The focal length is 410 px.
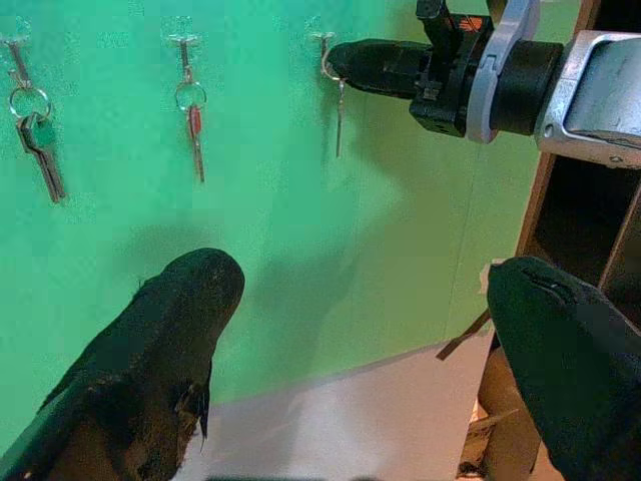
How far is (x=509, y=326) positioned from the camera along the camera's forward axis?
9.2cm

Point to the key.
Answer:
[341, 115]

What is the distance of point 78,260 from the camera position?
273 millimetres

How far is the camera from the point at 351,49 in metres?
0.259

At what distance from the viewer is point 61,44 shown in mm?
221

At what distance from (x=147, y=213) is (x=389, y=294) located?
232mm

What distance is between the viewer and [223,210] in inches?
11.72

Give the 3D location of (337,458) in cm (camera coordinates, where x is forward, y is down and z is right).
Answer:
(49.7, 26.2, 1.4)

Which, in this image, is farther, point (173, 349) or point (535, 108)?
point (535, 108)

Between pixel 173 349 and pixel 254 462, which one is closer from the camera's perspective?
pixel 173 349

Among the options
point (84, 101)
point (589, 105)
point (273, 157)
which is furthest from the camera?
point (273, 157)

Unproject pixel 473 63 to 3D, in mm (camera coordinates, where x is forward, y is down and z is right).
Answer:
(211, -92, 76)

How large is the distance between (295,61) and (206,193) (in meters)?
0.108

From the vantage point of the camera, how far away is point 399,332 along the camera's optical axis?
0.433 m

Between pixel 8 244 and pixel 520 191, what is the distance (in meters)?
0.424

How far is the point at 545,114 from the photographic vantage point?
200 mm

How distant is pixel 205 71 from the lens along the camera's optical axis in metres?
0.252

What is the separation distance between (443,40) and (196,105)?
0.493 ft
